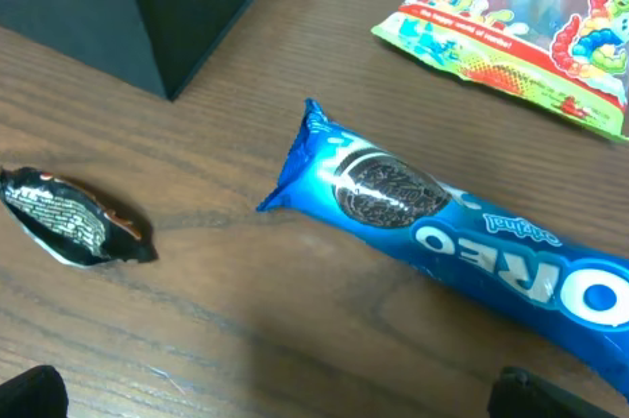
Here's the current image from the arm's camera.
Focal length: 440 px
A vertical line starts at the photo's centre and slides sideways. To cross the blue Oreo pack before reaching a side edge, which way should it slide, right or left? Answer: right
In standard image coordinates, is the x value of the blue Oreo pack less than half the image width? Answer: no
